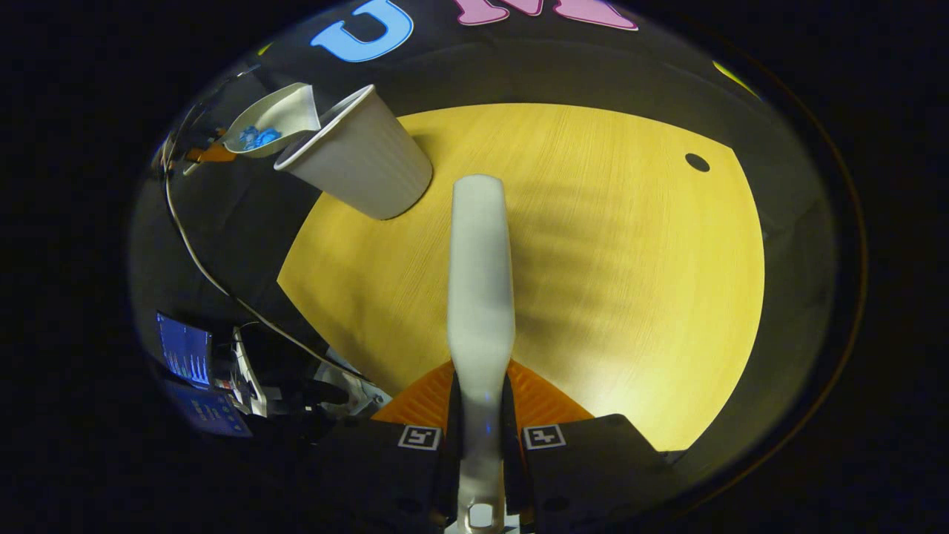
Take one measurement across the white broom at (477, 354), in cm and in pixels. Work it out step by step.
True span ≈ 2.6 cm
Edges: (450, 354), (511, 354)
Span in pixels = 511 − 450 = 61 px
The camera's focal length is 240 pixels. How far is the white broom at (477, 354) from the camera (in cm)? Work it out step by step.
Depth = focal length × true span ÷ span in pixels = 240 × 2.6 ÷ 61 = 10.2 cm
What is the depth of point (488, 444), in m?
0.08
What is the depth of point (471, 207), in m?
0.12
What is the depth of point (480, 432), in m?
0.09
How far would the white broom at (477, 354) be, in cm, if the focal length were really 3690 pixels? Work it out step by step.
Depth = focal length × true span ÷ span in pixels = 3690 × 2.6 ÷ 61 = 157.3 cm
